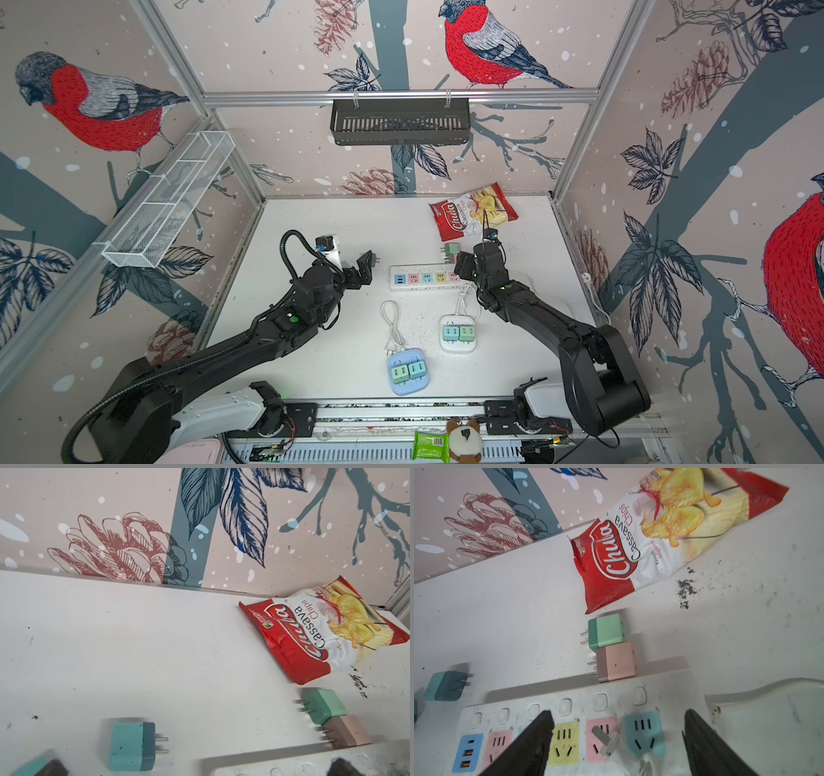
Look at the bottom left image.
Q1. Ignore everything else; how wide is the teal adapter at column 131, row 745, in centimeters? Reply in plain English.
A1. The teal adapter at column 131, row 745 measures 5.1 cm across.

